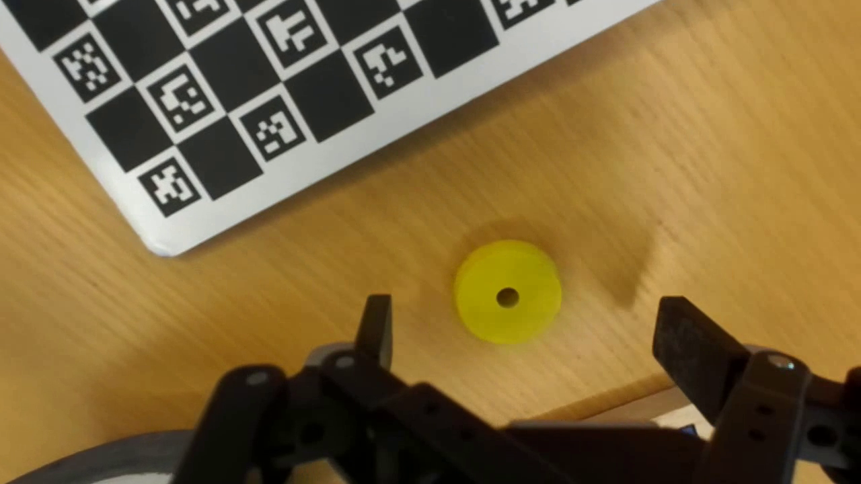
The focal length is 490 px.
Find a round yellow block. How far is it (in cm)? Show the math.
Location: (506, 281)
Edges: (454, 291), (561, 291)
Apparent span = 561 - 454 = 107 px
Physical span ~ 3.5 cm
Depth = focal length * physical span / apparent span = 490 * 3.5 / 107 = 16.0 cm
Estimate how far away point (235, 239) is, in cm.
17.0
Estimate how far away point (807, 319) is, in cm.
17.3
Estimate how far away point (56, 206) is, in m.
0.167
